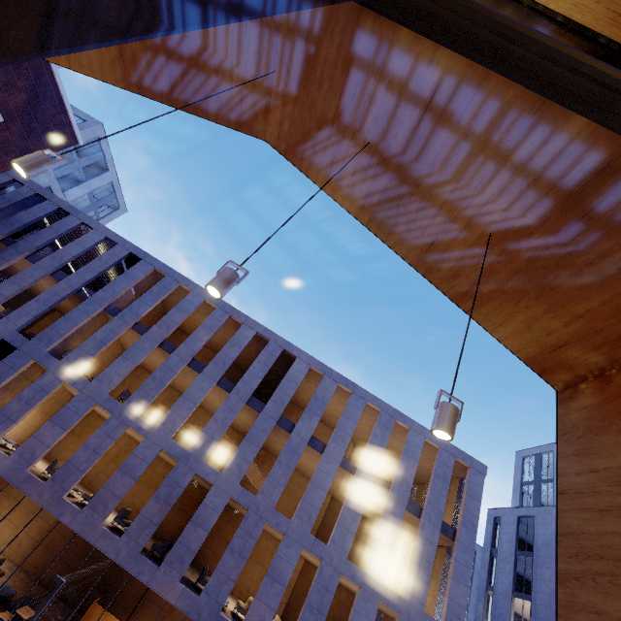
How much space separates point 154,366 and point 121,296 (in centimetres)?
534

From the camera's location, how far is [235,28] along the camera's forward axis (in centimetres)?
465

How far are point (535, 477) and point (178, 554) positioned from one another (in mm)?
34085

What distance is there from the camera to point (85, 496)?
1376cm

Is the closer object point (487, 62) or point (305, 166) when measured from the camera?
point (487, 62)

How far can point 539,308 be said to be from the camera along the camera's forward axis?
392 cm

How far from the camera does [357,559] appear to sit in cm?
2102

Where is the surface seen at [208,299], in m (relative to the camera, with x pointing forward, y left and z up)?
(19.89, 6.56, 0.71)

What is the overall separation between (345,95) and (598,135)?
2965mm

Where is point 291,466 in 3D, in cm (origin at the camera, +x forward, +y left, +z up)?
(1584, 97, -794)

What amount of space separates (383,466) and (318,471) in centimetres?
1087

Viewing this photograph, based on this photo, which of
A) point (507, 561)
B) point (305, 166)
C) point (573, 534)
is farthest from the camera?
point (507, 561)

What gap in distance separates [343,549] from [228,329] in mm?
13938

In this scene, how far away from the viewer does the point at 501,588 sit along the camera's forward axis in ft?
86.3

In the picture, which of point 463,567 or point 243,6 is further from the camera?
point 463,567

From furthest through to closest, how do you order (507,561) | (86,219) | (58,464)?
1. (507,561)
2. (86,219)
3. (58,464)

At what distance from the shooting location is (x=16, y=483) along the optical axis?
12.9 meters

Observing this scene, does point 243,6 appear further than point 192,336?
No

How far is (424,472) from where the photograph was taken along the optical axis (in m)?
21.7

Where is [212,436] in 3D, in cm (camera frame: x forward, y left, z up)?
(1568, 497, -635)

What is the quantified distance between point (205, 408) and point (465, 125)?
76.8ft

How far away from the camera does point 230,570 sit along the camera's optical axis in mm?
13078

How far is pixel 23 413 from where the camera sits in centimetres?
1425
